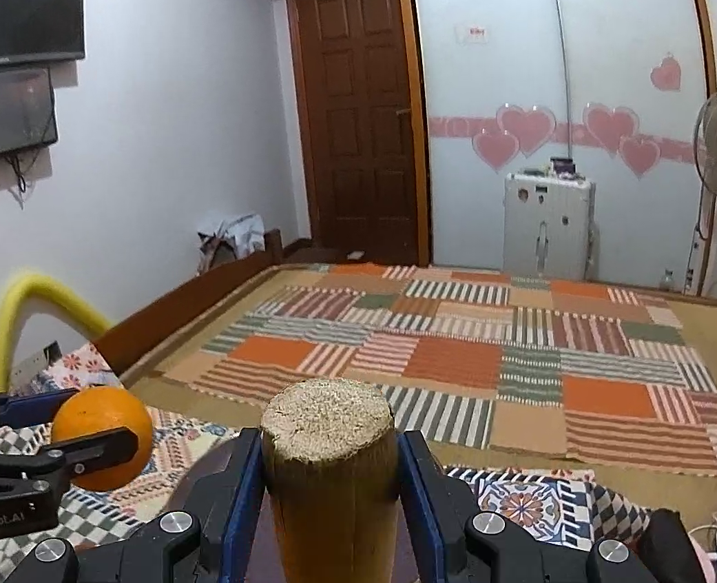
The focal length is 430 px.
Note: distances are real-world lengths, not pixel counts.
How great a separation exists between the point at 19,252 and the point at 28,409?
1289 mm

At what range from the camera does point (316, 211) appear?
2989mm

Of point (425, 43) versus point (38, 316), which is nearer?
point (38, 316)

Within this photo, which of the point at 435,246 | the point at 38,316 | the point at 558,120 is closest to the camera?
the point at 38,316

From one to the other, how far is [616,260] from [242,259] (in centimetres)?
173.3

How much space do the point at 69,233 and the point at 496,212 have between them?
1.871 metres

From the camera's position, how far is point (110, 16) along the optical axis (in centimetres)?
127.6

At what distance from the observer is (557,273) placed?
5.336 feet

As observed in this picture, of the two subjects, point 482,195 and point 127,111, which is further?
point 482,195

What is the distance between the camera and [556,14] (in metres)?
1.543

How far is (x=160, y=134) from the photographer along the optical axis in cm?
168.8

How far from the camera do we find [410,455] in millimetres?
99

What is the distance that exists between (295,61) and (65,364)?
258.9cm

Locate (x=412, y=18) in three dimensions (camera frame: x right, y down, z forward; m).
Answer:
(0.281, -1.334, 1.754)

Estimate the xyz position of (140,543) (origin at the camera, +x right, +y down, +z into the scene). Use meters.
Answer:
(-0.039, 0.044, 0.059)

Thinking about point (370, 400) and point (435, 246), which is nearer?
point (370, 400)

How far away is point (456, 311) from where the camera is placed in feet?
3.437

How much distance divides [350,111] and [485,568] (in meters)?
2.863

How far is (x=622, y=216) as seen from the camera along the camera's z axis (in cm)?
176.5

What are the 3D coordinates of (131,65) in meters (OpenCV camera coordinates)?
(-0.936, -1.001, 1.450)

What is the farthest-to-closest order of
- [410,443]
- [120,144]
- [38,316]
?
[120,144], [38,316], [410,443]

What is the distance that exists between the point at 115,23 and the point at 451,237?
74.36 inches

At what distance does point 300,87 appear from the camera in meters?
2.667
